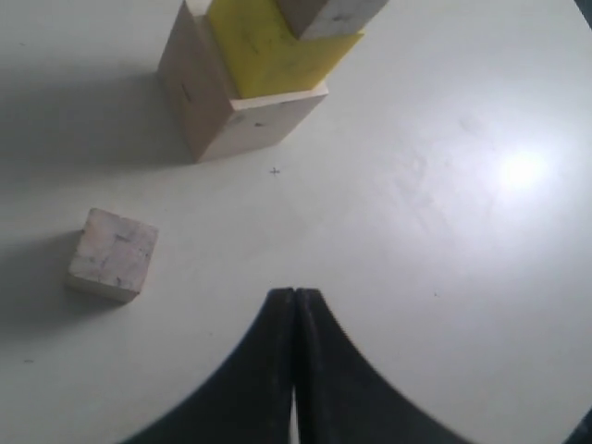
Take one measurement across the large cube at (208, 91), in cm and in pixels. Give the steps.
True size ≈ 10.6 cm
Endpoints: (160, 64), (285, 136)
Size in pixels = sqrt((285 - 160)^2 + (136 - 64)^2) = 144 px
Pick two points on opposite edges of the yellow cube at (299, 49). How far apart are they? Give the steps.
True size ≈ 7.9 cm
Endpoints: (220, 49), (350, 49)
Size in pixels = 350 - 220 = 130 px
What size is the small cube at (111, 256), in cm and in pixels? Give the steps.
True size ≈ 4.9 cm
Endpoints: (99, 295), (124, 217)
Size in pixels = sqrt((124 - 99)^2 + (295 - 217)^2) = 82 px
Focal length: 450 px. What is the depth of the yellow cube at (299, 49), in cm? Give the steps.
Distance = focal length * true size / size in pixels = 450 * 7.9 / 130 = 27.3 cm
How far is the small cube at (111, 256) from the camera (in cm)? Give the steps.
Distance = focal length * true size / size in pixels = 450 * 4.9 / 82 = 26.9 cm
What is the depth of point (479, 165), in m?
0.503
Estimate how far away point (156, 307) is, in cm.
29.2
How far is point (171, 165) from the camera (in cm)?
33.0
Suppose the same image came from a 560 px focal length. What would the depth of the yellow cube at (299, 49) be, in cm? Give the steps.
Distance = focal length * true size / size in pixels = 560 * 7.9 / 130 = 34.0 cm
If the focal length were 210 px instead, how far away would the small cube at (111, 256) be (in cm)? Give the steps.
Distance = focal length * true size / size in pixels = 210 * 4.9 / 82 = 12.5 cm
